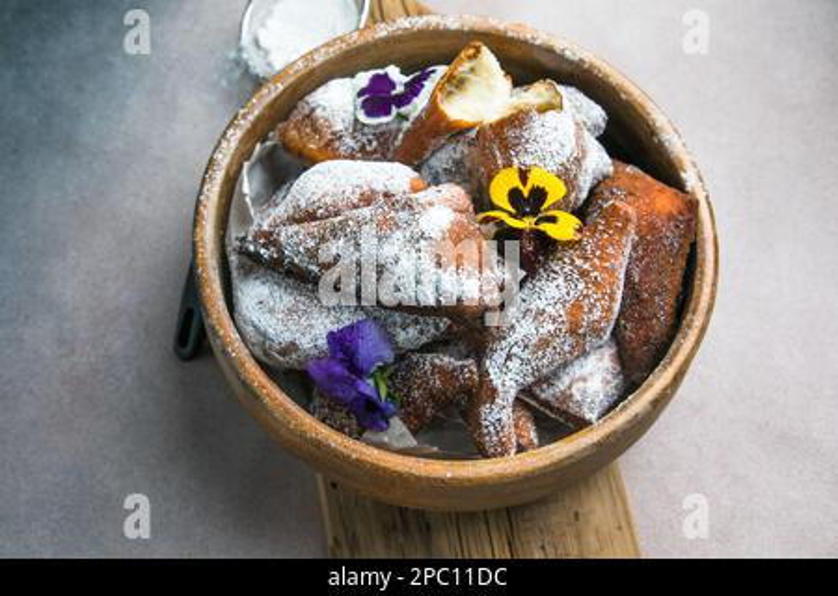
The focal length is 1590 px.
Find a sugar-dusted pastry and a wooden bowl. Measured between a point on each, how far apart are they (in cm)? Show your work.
Sugar-dusted pastry: at (397, 250), depth ≈ 71.8 cm
Wooden bowl: at (451, 475), depth ≈ 72.4 cm
Gap across the image ≈ 10.5 cm
Depth gap = 72.4 - 71.8 = 0.6 cm
Total distance = sqrt(gap across the image^2 + depth gap^2) = sqrt(10.5^2 + 0.6^2) = 10.5 cm
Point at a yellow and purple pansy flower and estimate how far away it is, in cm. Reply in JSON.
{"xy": [531, 203], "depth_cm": 73.2}
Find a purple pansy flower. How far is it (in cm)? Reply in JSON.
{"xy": [358, 373], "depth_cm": 72.4}
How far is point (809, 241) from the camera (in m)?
0.984
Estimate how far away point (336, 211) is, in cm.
74.0
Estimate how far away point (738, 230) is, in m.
0.987
